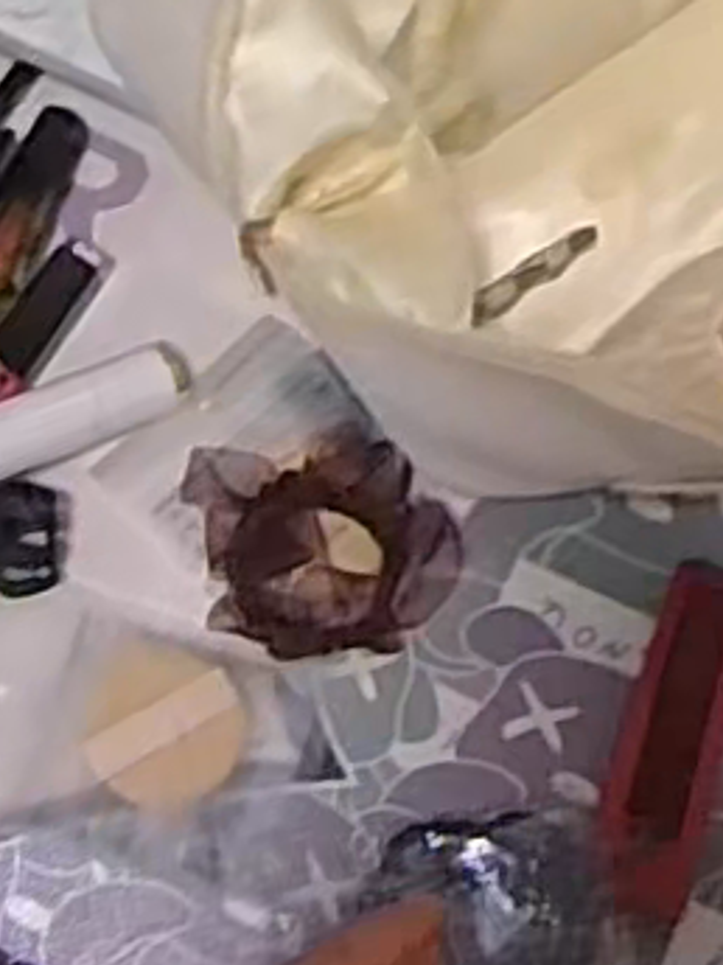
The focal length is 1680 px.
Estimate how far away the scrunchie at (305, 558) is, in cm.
52.4
